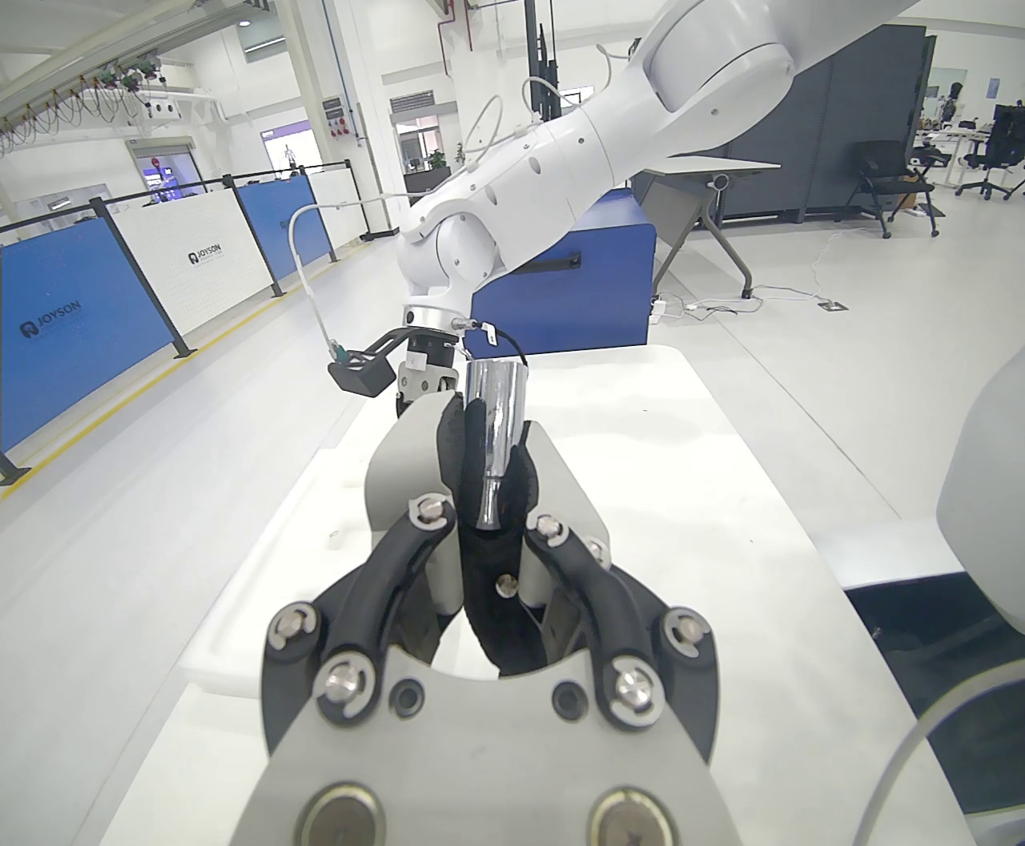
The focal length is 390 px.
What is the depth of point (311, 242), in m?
4.731
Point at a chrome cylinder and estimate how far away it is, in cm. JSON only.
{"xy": [496, 383], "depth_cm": 12.4}
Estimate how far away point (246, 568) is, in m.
0.392
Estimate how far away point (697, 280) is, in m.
2.722
